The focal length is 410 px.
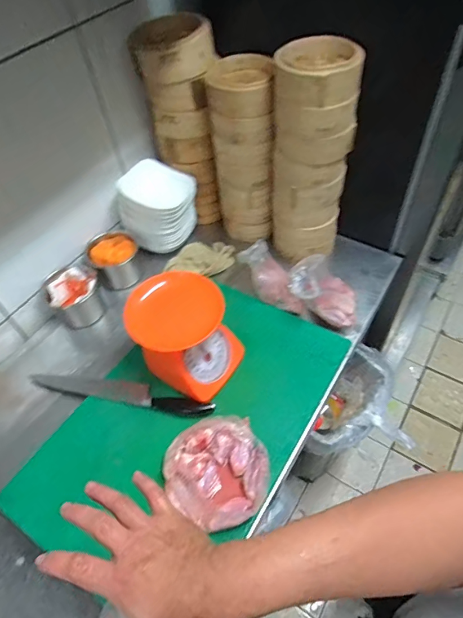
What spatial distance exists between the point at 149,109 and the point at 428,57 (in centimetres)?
59.1

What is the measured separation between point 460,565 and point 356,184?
0.86 metres

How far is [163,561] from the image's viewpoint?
1.244 ft

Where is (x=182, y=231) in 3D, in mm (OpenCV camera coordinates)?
(-130, -204, 1074)

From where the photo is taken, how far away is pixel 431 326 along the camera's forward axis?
2.15 meters

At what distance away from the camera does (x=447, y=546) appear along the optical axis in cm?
35.7

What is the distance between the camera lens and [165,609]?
0.35 meters

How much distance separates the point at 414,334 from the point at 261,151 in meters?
1.56

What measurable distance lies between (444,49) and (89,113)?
2.302 ft

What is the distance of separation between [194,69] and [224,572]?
0.89 m

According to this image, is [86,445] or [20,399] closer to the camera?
[86,445]

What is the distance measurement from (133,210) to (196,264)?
203 mm

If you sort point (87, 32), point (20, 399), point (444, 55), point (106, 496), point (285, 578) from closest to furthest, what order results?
1. point (285, 578)
2. point (106, 496)
3. point (444, 55)
4. point (87, 32)
5. point (20, 399)

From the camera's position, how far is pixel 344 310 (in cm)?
90.0

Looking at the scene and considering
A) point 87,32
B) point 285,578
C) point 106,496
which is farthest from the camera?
point 87,32

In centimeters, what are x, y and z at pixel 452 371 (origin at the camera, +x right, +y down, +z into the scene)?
(109.6, 31.1, 202.7)

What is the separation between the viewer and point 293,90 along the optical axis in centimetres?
74.6

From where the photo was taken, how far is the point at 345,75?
0.68 m

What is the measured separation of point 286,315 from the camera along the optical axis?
0.93 m

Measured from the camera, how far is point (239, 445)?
0.72 metres

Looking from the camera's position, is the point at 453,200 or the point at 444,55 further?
the point at 453,200

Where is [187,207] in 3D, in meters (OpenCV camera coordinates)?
(-0.113, -0.259, 1.043)

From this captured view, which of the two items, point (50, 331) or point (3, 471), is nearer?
point (3, 471)
